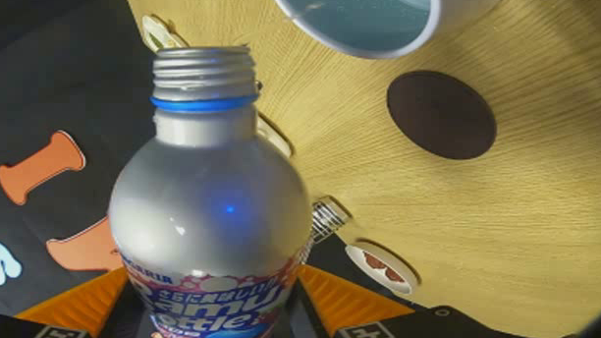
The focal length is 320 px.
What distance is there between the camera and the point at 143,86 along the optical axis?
58.1 centimetres

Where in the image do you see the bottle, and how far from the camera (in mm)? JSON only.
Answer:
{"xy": [210, 221], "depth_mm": 79}

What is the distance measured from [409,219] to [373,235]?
0.116 m

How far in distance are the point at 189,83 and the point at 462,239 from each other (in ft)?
0.912

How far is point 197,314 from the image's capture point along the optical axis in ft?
0.306

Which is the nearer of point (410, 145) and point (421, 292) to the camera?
point (410, 145)

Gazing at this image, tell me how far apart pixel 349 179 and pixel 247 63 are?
0.291 m

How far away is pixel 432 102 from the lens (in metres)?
0.185

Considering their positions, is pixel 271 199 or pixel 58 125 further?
pixel 58 125

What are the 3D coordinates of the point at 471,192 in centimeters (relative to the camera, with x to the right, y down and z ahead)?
(12.9, 2.0, 21.4)

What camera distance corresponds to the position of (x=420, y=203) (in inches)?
11.05

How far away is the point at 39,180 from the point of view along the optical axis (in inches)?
19.33

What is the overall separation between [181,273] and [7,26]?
711 mm

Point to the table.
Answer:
(549, 201)

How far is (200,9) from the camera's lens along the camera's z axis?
29.1 cm

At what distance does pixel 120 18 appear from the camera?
0.520m

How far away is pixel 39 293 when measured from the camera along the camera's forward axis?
488 mm

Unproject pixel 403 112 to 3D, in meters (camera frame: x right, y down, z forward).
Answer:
(0.073, -0.042, 0.213)
